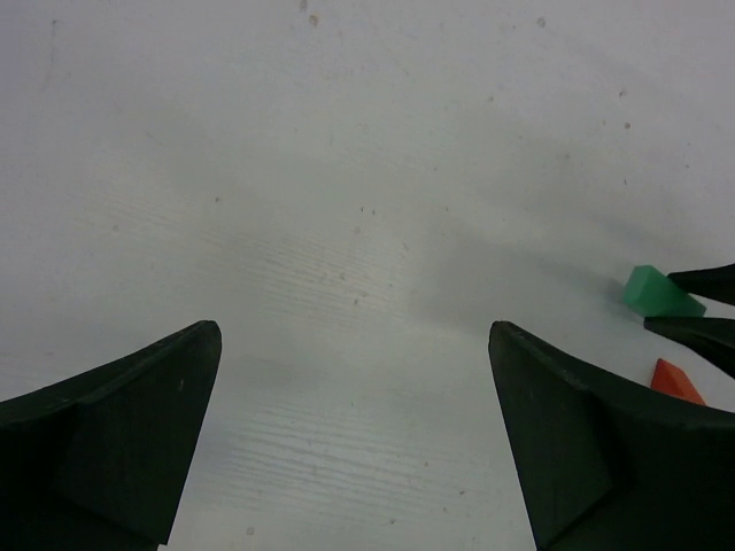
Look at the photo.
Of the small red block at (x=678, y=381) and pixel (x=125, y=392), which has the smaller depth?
pixel (x=125, y=392)
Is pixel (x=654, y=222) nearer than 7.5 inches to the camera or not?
no
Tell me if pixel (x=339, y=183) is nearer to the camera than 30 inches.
yes
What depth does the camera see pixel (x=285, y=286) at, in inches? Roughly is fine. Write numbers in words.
eleven inches
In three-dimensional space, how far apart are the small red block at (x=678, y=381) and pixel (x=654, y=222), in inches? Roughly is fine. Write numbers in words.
five inches
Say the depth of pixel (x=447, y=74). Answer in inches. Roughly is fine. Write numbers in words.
twelve inches
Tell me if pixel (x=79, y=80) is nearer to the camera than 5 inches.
no
